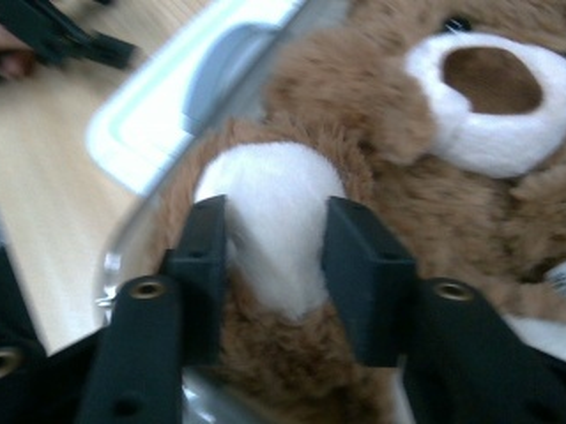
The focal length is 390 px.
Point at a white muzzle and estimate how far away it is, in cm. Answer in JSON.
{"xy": [494, 99], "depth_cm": 13.2}
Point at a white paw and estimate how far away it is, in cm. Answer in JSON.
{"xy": [275, 219], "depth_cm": 9.7}
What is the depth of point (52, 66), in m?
0.355
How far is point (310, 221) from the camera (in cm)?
9.8
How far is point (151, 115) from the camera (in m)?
0.312
